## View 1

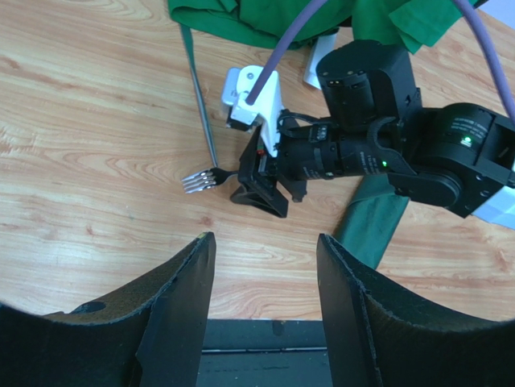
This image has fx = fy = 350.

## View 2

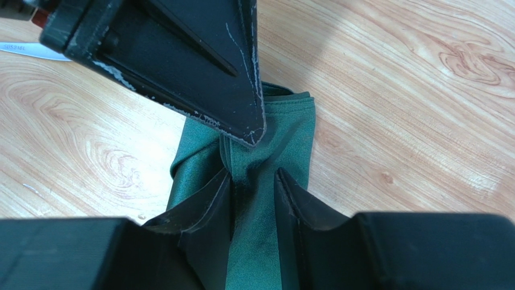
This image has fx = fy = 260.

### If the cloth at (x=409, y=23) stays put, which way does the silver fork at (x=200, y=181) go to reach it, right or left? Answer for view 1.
right

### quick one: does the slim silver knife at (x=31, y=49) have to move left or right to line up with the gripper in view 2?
right

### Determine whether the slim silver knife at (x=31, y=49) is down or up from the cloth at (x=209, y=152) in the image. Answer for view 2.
up

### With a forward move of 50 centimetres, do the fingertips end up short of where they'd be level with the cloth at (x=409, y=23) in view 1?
no

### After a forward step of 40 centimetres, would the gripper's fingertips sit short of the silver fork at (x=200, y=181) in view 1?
no

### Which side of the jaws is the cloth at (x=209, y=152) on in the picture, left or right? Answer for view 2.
left

